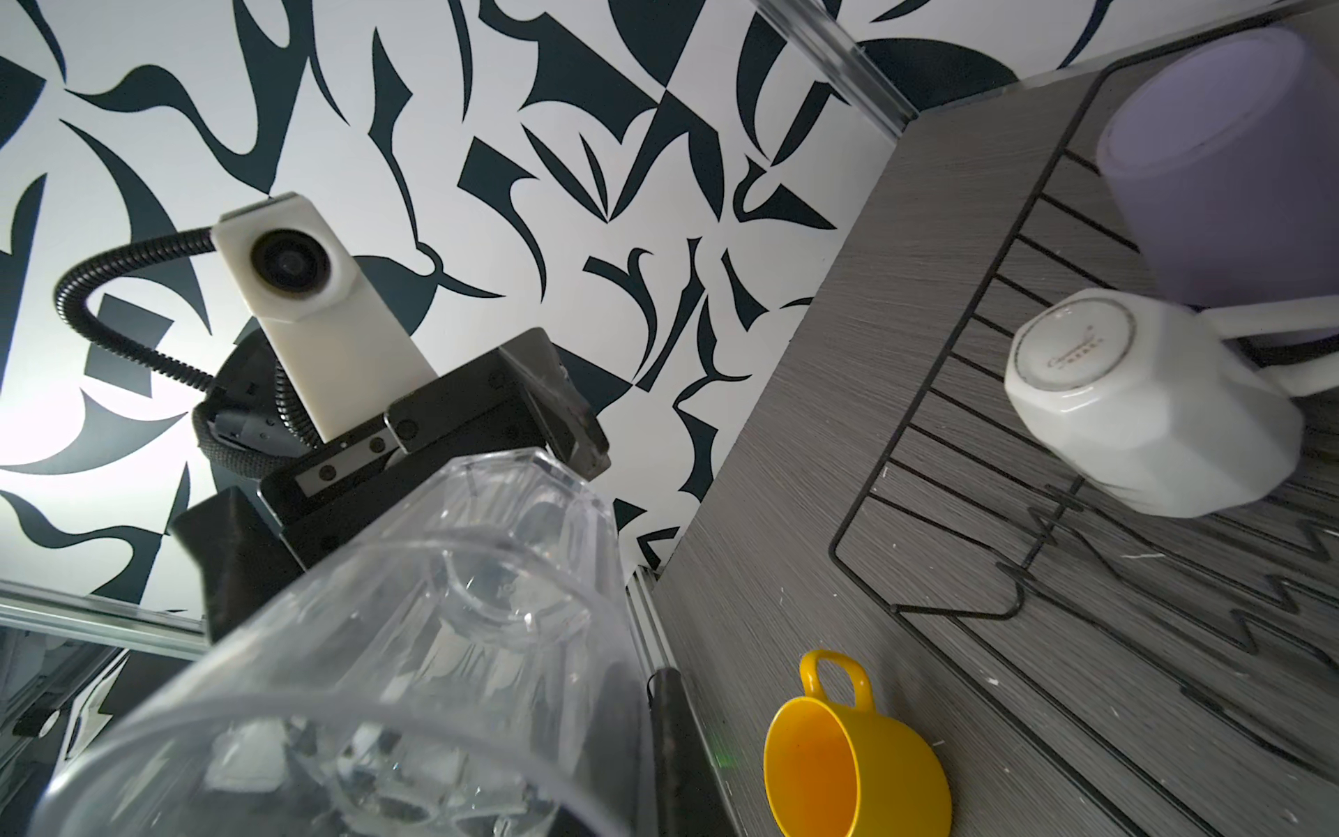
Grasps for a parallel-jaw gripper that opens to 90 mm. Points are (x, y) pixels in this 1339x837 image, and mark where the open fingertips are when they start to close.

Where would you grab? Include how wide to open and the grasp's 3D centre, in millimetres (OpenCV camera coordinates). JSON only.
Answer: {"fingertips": [[955, 561], [1018, 454]], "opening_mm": 80, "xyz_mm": [235, 56, 322]}

